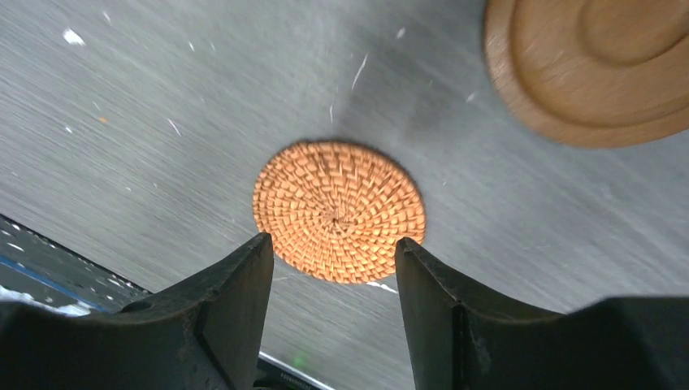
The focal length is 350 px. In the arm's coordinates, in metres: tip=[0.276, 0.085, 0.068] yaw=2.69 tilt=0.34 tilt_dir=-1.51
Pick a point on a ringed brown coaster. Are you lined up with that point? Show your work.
Ringed brown coaster: at (338, 205)
Where the gripper would land: (351, 177)
Error right in the image ≈ -0.008 m
Error up in the image ≈ -0.020 m
Image right, in the arm's axes = (cos(yaw), sin(yaw)) = (cos(2.69), sin(2.69)) = (-0.900, 0.436)
Image up, in the arm's axes = (-sin(yaw), cos(yaw)) = (-0.436, -0.900)
Move = error right * image right + error up * image up = -0.008 * (-0.900, 0.436) + (-0.020) * (-0.436, -0.900) = (0.016, 0.015) m
Goal = tip + move = (0.276, 0.085) + (0.016, 0.015) = (0.292, 0.100) m
Distance to move = sqrt(0.016^2 + 0.015^2) = 0.022 m
Lined up (within 0.02 m)? 0.022 >= 0.02, so no
